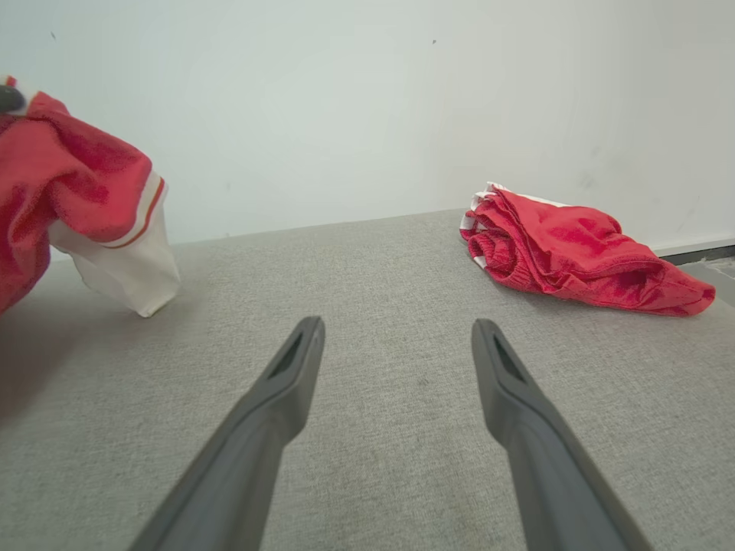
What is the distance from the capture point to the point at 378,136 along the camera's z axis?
67.0 centimetres

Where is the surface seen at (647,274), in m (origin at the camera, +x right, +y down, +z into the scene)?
(0.200, -0.001, 0.250)

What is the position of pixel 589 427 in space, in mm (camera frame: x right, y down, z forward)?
(117, 81, 189)

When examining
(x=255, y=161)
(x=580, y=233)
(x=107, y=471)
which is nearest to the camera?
(x=107, y=471)

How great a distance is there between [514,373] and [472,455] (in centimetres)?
11.7

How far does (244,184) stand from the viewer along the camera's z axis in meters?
0.683

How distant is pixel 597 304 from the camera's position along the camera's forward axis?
0.850ft

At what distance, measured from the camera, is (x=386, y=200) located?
73.2cm

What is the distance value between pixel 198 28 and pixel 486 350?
0.667 metres

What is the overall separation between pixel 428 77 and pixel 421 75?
0.041ft

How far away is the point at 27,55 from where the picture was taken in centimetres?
55.4

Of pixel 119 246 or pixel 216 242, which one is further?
pixel 216 242

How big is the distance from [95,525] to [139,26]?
641 millimetres

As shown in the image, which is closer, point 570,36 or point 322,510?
point 322,510

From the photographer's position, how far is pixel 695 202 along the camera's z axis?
2.721 ft

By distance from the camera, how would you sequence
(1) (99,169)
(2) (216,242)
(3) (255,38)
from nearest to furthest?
(1) (99,169), (2) (216,242), (3) (255,38)

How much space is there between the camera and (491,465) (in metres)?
0.178

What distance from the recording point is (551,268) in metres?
0.246

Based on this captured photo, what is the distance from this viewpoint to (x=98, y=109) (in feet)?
1.962

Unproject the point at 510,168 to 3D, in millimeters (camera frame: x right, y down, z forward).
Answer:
(285, -214, 731)

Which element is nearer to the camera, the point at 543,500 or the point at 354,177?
the point at 543,500

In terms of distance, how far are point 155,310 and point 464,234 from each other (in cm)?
26.7

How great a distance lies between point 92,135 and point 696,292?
1.283 ft
